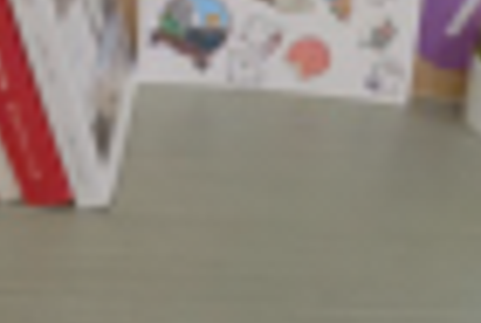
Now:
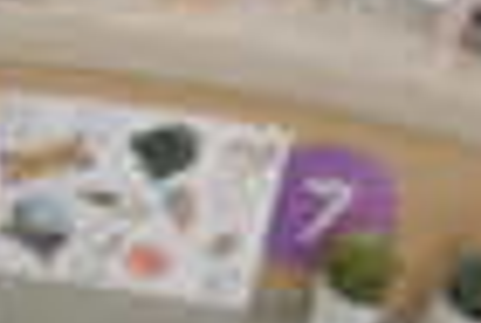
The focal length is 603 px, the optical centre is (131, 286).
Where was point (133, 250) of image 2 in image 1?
[294, 46]
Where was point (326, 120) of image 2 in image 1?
out of view
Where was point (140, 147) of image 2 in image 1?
out of view
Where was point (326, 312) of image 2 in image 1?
out of view
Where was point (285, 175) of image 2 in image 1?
out of view
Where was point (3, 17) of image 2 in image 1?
out of view
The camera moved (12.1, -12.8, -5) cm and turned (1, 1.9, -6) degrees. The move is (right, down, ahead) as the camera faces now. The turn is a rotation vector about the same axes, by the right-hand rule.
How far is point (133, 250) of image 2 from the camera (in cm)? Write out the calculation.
Same point in image 1: (294, 46)
Lens distortion: too large to triangulate
Estimated depth ≈ 45.9 cm
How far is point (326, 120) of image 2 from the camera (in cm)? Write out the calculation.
Same point in image 1: out of view, so can't triangulate
Estimated depth ≈ 38.6 cm
